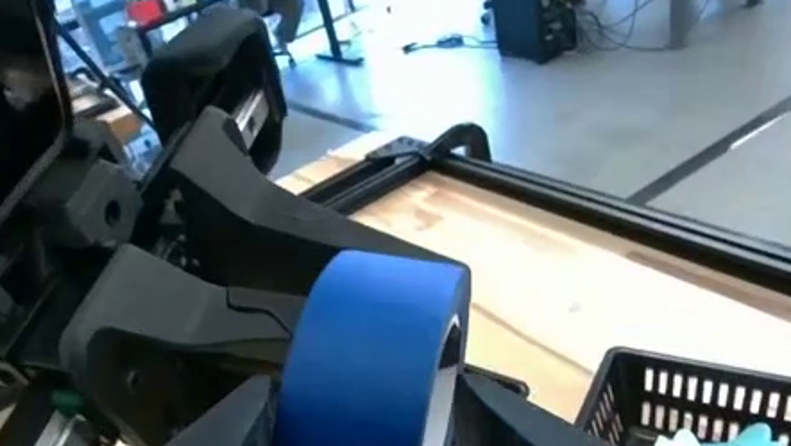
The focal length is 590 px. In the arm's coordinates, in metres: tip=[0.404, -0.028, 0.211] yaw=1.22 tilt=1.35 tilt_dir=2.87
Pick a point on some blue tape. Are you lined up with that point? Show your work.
Blue tape: pixel (369, 409)
Spot straight below the gripper: (380, 408)
Gap right in the picture ≈ 0.001 m
Gap up in the picture ≈ -0.010 m
Picture right, in the arm's axes = (cos(yaw), sin(yaw)) = (cos(1.22), sin(1.22)) = (0.344, 0.939)
Picture up, in the arm's axes = (-sin(yaw), cos(yaw)) = (-0.939, 0.344)
Move = gap right × picture right + gap up × picture up = 0.001 × (0.344, 0.939) + (-0.010) × (-0.939, 0.344) = (0.010, -0.003) m
Target = tip + move = (0.404, -0.028) + (0.010, -0.003) = (0.414, -0.031) m
Distance to move = √(0.010² + (-0.003)²) = 0.010 m
Lined up (within 0.02 m)? 0.010 < 0.02, so yes
